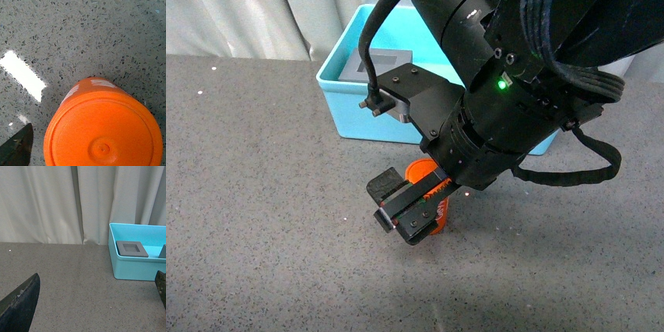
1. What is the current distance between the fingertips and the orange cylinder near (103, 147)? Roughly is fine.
approximately 3 centimetres
